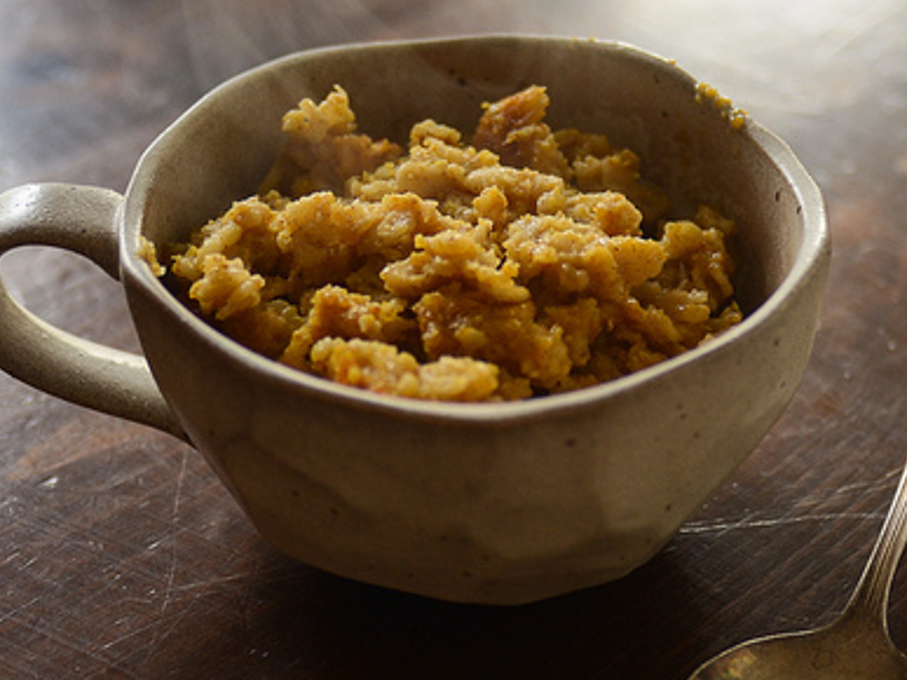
1. Figure out the length of the cup rim. Round it.
4 in.
2. Measure longest side of the baked oatmeal. Round it.
4 in.
3. I'd like to know the distance between the baked oatmeal @ column 460, row 256 and the spoon @ column 849, row 664. Round it.
3 in.
